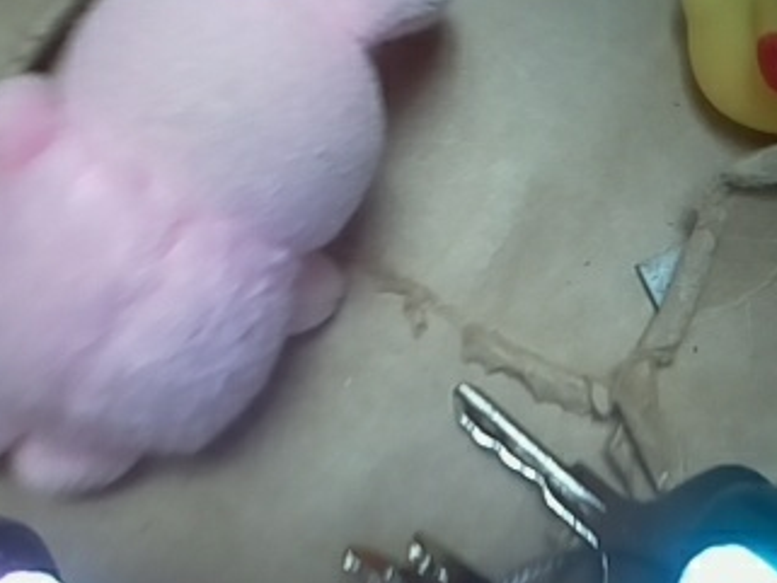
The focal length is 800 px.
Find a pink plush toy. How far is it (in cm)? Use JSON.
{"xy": [131, 267], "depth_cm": 8.5}
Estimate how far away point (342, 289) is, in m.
0.122
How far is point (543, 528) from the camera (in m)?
0.117
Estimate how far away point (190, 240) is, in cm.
8.6
